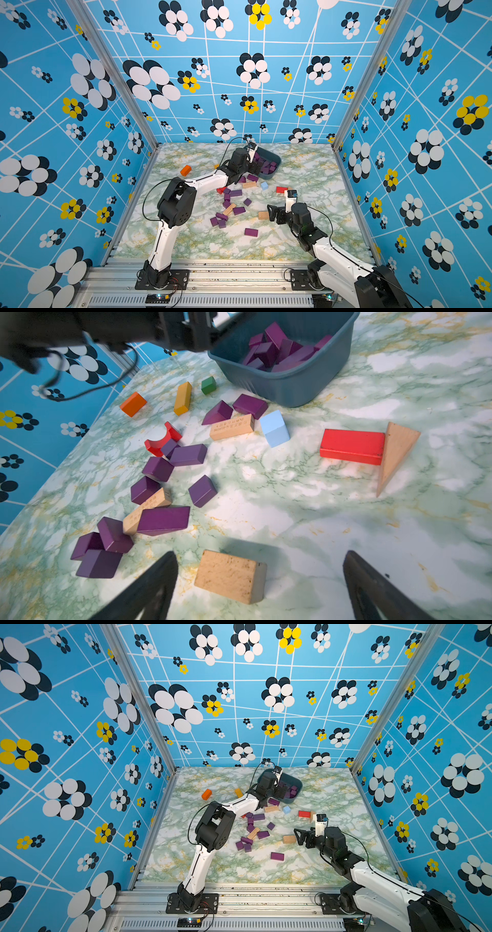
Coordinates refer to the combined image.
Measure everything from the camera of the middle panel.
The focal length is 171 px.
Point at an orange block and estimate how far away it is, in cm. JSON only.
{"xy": [133, 404], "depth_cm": 45.7}
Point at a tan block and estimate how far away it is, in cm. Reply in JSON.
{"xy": [228, 575], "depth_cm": 15.1}
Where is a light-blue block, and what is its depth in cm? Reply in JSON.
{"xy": [274, 428], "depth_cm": 21.8}
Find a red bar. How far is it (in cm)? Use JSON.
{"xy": [351, 446], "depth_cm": 18.6}
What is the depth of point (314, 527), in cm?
17.3
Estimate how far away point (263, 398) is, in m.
0.30
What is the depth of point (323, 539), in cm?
16.5
